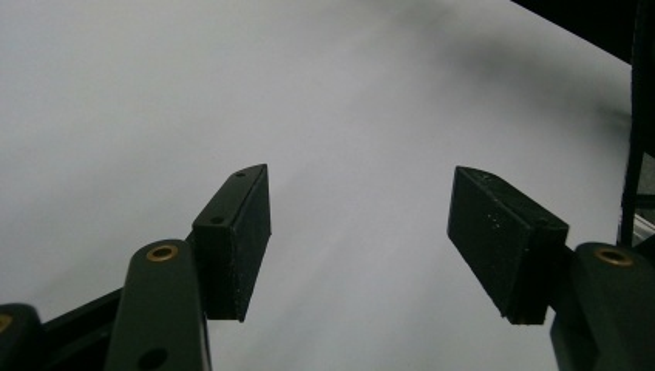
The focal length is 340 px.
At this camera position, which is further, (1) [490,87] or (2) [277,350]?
(1) [490,87]

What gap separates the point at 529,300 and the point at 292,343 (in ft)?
0.389

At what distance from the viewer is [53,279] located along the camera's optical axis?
0.511 feet

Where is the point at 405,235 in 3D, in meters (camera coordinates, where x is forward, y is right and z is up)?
(0.208, 0.048, -0.031)

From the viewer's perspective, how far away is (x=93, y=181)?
185 mm

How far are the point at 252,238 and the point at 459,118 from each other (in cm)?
24.3

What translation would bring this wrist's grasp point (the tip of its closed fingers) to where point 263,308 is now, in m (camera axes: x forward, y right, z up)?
(0.057, -0.042, -0.060)

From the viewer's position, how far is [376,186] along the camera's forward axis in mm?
224

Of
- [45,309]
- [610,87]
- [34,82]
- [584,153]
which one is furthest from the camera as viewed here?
[610,87]

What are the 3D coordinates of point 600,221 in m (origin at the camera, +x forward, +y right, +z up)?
(0.249, 0.204, -0.027)

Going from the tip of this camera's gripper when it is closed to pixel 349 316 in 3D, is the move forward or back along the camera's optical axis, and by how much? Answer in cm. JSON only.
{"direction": "forward", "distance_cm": 6.3}

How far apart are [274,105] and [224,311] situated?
18.9 cm

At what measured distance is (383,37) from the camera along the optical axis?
31.9 centimetres

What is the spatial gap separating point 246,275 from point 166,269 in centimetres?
2.0

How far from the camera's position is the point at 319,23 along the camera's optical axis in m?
0.309

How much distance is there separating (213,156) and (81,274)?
9.2 cm

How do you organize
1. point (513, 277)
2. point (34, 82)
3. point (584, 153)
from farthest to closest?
point (584, 153) → point (34, 82) → point (513, 277)

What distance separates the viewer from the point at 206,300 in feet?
0.246

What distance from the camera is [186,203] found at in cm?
19.0

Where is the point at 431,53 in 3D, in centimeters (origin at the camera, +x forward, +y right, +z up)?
(32.2, 10.0, 12.8)

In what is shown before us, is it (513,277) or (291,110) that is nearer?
(513,277)

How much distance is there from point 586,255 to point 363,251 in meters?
0.136

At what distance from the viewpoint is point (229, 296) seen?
75mm

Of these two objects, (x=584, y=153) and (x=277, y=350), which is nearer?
(x=277, y=350)

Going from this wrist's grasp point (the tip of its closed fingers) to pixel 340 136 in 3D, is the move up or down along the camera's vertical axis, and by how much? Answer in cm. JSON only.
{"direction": "up", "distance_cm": 3.7}

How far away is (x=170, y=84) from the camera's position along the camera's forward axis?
234 millimetres

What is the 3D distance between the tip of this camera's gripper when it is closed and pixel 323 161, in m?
0.116
